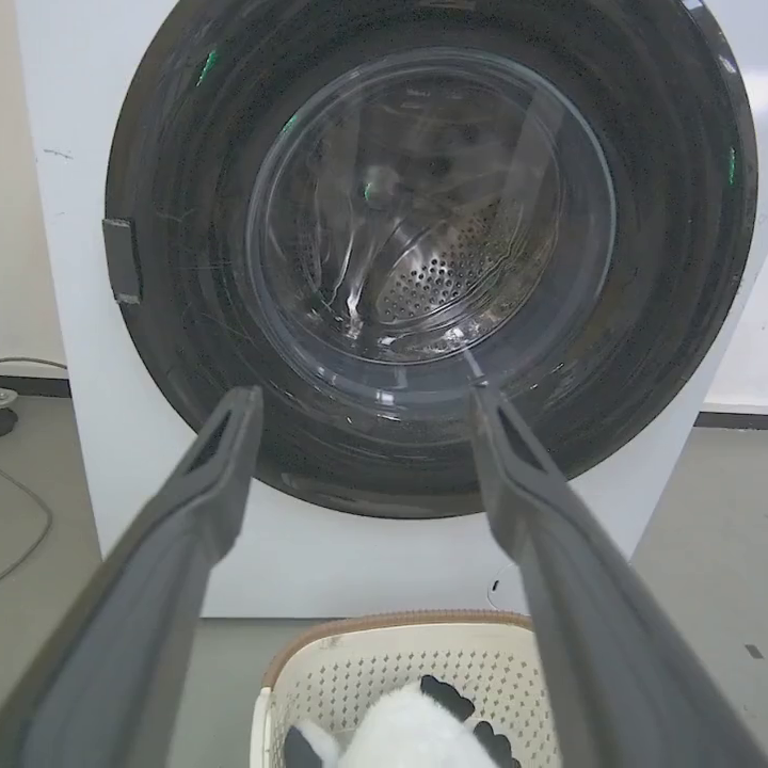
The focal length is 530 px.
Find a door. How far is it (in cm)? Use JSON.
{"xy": [658, 213], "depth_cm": 40.2}
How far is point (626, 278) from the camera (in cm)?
43.6
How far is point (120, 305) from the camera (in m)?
0.400
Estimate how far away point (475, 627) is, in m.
0.520
